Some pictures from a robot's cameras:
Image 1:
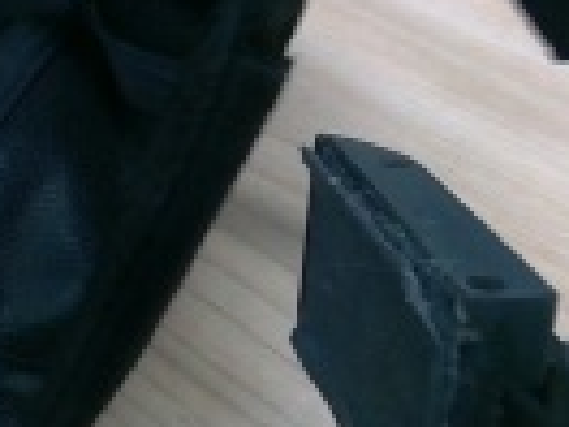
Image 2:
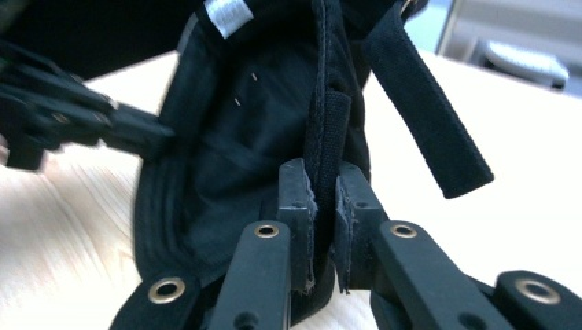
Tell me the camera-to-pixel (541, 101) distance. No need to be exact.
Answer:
35 cm
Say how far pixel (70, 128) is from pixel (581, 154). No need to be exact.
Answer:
42 cm
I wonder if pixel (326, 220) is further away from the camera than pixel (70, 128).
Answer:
no
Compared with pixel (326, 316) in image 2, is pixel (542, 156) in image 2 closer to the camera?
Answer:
no
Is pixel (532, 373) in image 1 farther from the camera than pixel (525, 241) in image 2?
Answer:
no
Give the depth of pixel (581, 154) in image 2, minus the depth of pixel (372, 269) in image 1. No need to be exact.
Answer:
19 cm
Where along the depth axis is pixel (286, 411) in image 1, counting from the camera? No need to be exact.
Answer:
18 cm
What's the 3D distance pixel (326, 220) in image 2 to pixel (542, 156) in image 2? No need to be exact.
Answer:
30 cm
